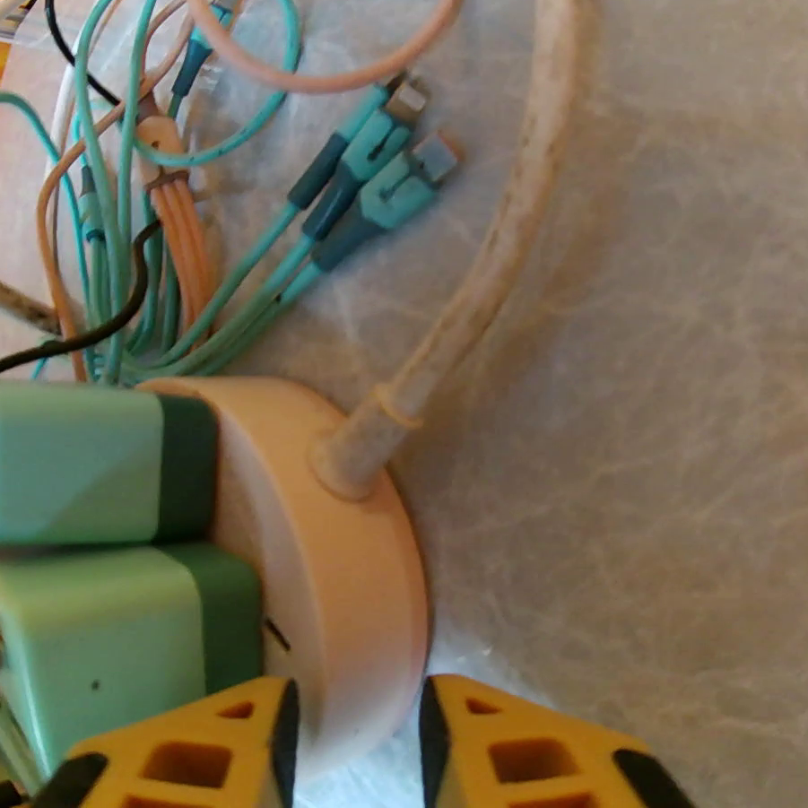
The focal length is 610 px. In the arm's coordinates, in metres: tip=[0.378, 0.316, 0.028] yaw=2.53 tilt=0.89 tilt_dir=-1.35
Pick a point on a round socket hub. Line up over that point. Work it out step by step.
Round socket hub: pixel (337, 535)
Going straight down, the gripper lands at: (371, 673)
Gap right in the picture ~ -0.008 m
Gap up in the picture ~ 0.024 m
Picture right, in the arm's axes = (cos(yaw), sin(yaw)) = (cos(2.53), sin(2.53)) = (-0.819, 0.574)
Picture up, in the arm's axes = (-sin(yaw), cos(yaw)) = (-0.574, -0.819)
Move = gap right * picture right + gap up * picture up = -0.008 * (-0.819, 0.574) + 0.024 * (-0.574, -0.819) = (-0.007, -0.024) m
Target = tip + move = (0.378, 0.316) + (-0.007, -0.024) = (0.371, 0.292) m
Distance to move = sqrt((-0.007)**2 + (-0.024)**2) = 0.025 m
Lined up before moving (within 0.02 m)? 0.025 >= 0.02, so no
